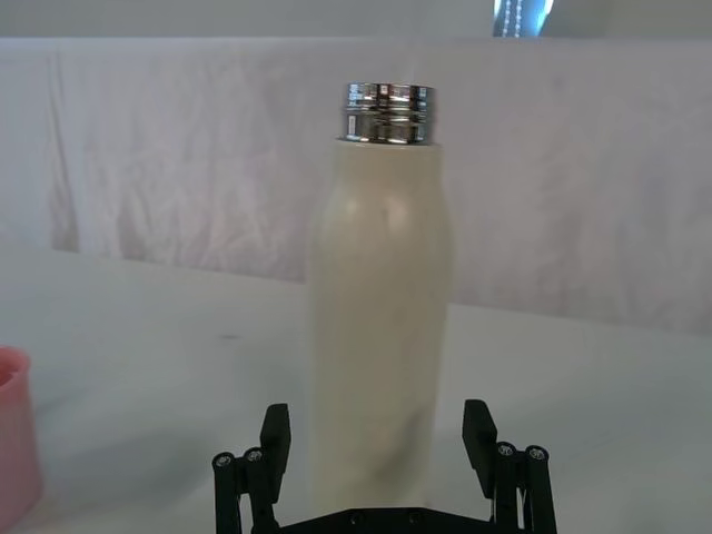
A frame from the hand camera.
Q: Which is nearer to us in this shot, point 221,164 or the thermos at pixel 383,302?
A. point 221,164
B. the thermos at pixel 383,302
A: B. the thermos at pixel 383,302
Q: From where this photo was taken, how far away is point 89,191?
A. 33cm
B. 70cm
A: B. 70cm
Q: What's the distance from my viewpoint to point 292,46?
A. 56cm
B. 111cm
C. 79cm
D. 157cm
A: A. 56cm
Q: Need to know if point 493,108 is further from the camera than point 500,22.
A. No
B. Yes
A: A. No
